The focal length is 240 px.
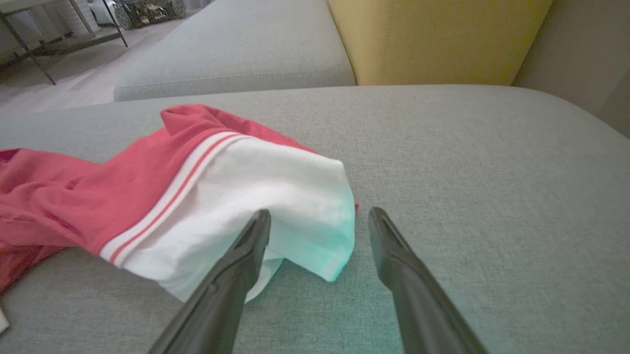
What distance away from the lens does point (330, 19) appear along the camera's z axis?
30.33 inches

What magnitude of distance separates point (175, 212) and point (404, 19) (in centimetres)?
46.9

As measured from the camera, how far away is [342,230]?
0.134 metres

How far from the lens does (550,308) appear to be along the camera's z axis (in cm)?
13.8

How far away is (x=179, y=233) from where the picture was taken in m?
0.125

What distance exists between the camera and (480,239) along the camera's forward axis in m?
0.168

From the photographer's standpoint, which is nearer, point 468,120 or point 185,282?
point 185,282

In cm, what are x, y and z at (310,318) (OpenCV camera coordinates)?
(-0.3, 7.1, 14.1)

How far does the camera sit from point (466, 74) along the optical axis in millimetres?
460

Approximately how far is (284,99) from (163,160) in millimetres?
214

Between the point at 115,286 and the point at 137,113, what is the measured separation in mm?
263

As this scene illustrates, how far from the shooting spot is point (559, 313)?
0.446ft

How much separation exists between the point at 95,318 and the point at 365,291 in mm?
168

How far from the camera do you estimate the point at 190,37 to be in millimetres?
612

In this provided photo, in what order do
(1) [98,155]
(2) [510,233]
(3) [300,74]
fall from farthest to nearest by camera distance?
(3) [300,74]
(1) [98,155]
(2) [510,233]

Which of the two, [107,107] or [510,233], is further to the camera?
[107,107]

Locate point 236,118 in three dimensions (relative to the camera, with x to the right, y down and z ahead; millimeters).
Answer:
(-66, -66, 201)

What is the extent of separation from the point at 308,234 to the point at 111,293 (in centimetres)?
13.7

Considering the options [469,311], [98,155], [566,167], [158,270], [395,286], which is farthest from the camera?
[98,155]

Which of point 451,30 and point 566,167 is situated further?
point 451,30

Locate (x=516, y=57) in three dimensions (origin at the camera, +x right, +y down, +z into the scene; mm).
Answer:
(383, -267, 443)

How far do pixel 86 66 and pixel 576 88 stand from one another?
262.0 centimetres

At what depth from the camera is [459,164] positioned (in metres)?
0.218
